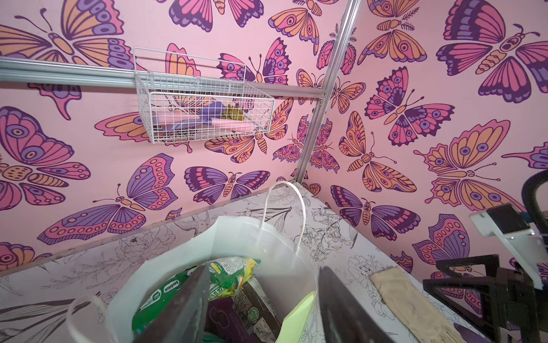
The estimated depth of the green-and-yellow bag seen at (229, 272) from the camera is 264 mm.
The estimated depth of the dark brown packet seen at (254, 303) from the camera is 292 mm.
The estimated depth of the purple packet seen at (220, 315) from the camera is 312 mm.
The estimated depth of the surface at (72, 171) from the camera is 423 mm.
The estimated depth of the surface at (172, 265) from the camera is 265 mm.
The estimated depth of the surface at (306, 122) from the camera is 857 mm.
